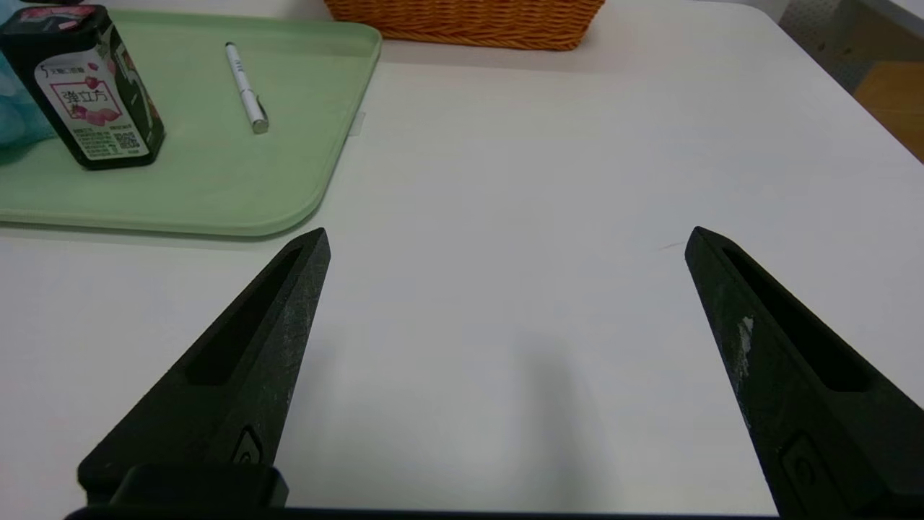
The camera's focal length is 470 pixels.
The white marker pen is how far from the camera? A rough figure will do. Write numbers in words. thirty-one centimetres
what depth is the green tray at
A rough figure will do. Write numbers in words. twenty-eight centimetres
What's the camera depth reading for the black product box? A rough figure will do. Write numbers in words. twenty-three centimetres
